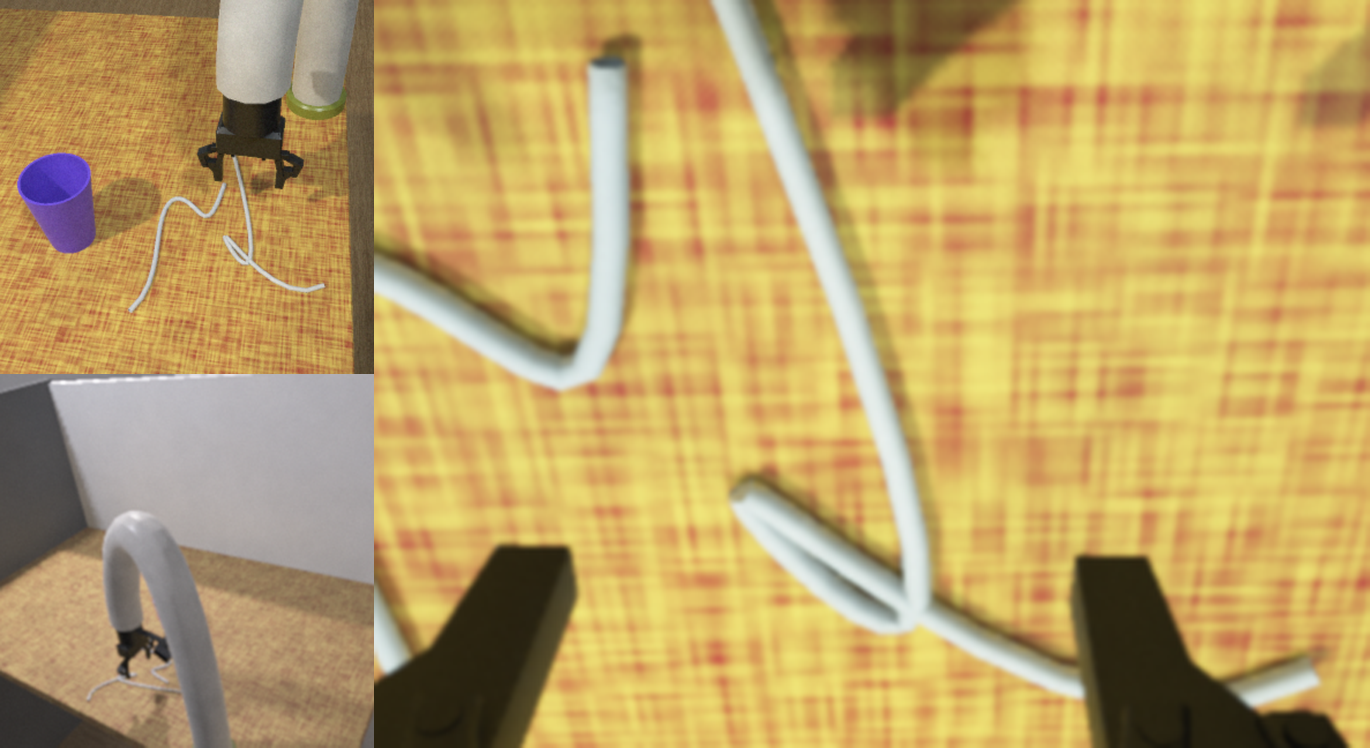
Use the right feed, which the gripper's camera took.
Is pixel (420, 263) out past 0.33 m from the camera? True or false?
False
Estimate how far pixel (420, 263) lies from pixel (693, 266) in the physical scene. Tell me briefly.
Straight-line distance, pixel (693, 266) to pixel (420, 263): 0.047 m.
What's the distance to pixel (451, 404) from the camera position? Use a full sentence.
The distance between the lens and pixel (451, 404) is 0.205 m.
